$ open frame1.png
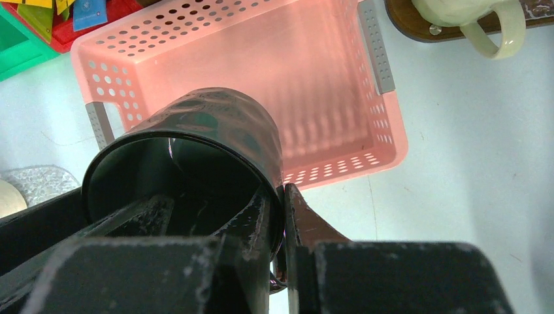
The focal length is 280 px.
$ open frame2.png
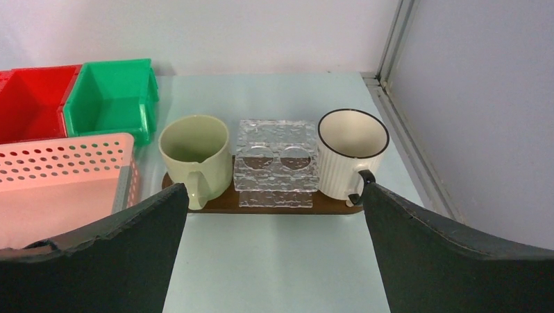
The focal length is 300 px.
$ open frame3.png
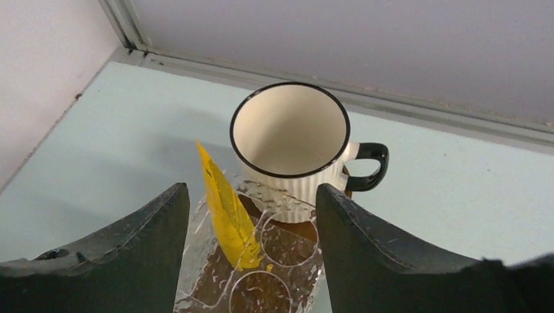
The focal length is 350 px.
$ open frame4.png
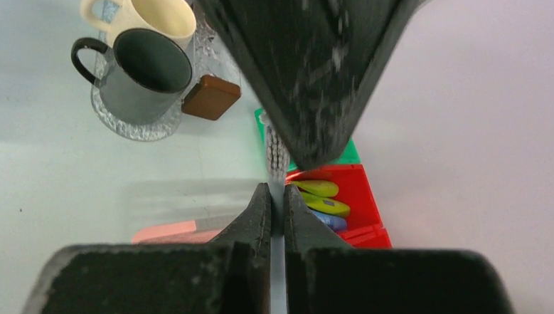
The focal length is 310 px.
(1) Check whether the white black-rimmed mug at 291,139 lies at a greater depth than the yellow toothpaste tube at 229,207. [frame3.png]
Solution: Yep.
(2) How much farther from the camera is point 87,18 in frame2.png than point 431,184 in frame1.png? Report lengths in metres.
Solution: 0.264 meters.
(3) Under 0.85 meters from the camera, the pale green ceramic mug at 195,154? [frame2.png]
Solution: Yep.
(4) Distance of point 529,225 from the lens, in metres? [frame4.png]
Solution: 0.475 meters.
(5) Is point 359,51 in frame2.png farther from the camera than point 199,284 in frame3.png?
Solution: Yep.
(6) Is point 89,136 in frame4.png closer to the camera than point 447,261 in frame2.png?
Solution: Nope.
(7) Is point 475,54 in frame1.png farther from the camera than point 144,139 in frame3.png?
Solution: Nope.
